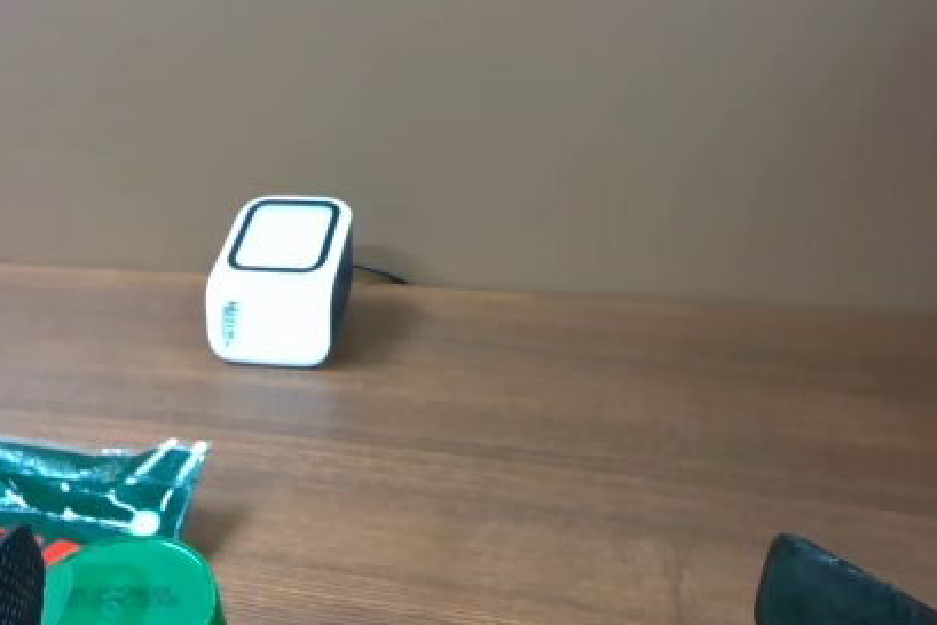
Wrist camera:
What's the remaining forward stroke to the packet at [115, 493]? Measure in cm. -> 21.9 centimetres
Check whether the packet at [115, 493] lies right of the TCP. -> no
